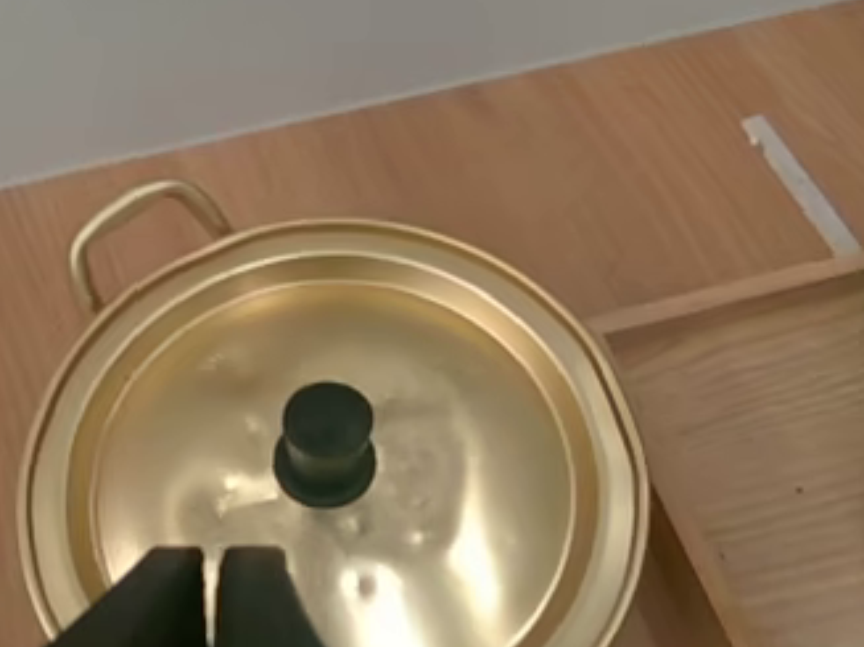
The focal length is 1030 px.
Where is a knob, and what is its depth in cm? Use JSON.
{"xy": [326, 442], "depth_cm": 25.7}
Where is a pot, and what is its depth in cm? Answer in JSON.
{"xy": [336, 579], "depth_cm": 26.3}
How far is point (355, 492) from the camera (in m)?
0.272
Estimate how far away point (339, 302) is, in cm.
31.7
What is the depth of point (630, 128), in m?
0.450
